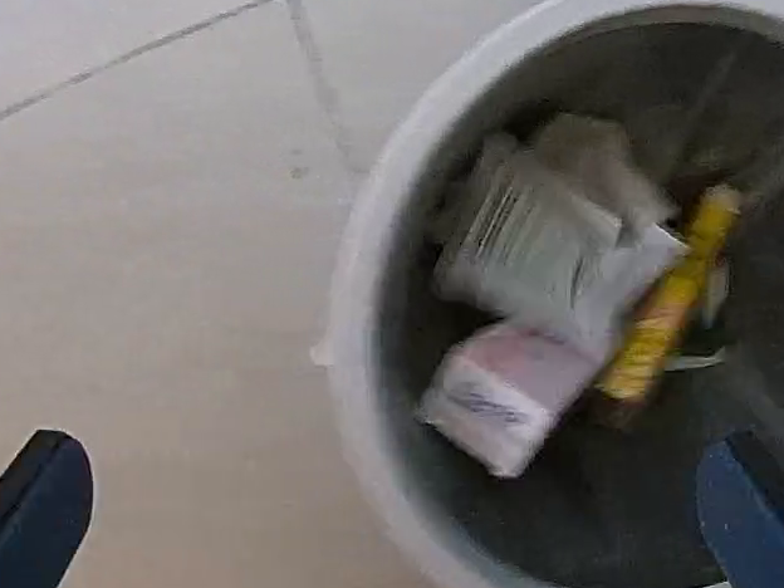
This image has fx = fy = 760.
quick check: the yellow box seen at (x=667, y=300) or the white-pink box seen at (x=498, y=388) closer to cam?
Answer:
the white-pink box
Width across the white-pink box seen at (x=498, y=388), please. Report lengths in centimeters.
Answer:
around 4.9cm
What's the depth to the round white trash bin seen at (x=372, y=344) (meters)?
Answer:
around 0.257m
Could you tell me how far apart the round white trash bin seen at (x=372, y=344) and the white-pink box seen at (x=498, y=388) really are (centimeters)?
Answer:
around 5.5cm
